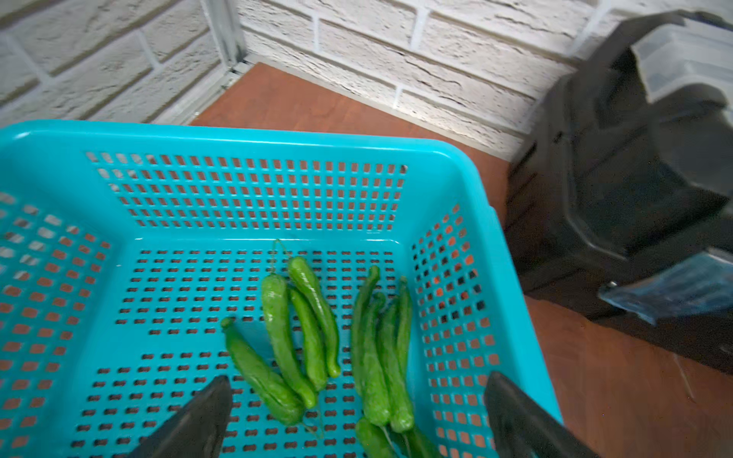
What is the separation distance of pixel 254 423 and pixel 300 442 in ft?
0.13

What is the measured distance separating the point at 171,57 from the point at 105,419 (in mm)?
405

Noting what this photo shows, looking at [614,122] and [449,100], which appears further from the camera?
[449,100]

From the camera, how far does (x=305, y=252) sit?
26.8 centimetres

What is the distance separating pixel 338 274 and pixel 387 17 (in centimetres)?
31.2

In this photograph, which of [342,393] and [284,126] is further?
[284,126]

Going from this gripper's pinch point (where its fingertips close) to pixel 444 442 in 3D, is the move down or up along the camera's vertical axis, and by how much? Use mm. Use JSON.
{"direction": "down", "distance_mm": 93}

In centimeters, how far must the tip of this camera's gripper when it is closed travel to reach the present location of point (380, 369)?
10.1

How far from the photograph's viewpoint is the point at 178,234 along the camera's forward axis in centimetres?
25.6

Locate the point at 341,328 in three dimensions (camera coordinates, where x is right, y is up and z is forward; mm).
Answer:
(-18, -81, 237)

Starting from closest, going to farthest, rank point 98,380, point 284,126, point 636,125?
point 636,125, point 98,380, point 284,126

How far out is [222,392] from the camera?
0.09 m

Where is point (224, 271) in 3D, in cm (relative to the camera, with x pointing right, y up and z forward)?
(-13.3, -3.3, 25.0)

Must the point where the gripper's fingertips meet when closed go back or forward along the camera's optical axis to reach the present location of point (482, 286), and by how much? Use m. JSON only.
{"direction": "forward", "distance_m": 0.078}

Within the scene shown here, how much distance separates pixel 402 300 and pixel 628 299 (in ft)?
0.55

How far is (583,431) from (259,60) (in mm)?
614

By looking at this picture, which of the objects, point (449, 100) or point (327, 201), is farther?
point (449, 100)

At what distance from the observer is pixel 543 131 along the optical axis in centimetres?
26.5

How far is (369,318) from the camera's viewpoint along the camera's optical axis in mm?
213

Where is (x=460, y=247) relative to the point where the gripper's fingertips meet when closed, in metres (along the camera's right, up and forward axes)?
(0.076, 0.042, 0.102)

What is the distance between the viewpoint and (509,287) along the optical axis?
6.36 inches

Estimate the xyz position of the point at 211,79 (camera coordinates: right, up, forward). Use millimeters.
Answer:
(-237, 230, 406)

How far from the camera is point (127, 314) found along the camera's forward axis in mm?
224

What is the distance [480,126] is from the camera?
0.38 metres

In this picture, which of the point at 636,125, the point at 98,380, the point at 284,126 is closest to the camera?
the point at 636,125

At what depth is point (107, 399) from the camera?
0.644ft

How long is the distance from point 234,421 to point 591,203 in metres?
0.30
